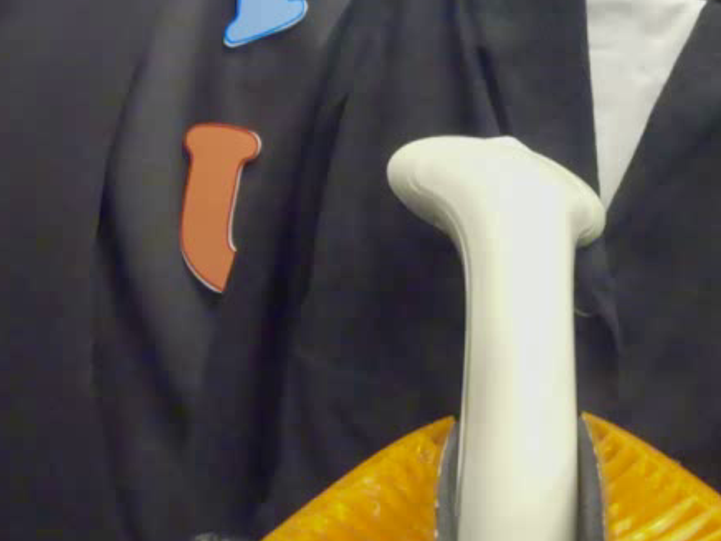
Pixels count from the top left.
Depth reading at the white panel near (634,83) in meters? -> 0.270
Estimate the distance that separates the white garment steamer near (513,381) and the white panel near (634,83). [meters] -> 0.246
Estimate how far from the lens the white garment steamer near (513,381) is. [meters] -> 0.125
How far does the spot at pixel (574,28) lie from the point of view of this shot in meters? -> 0.278
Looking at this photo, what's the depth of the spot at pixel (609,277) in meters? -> 0.258
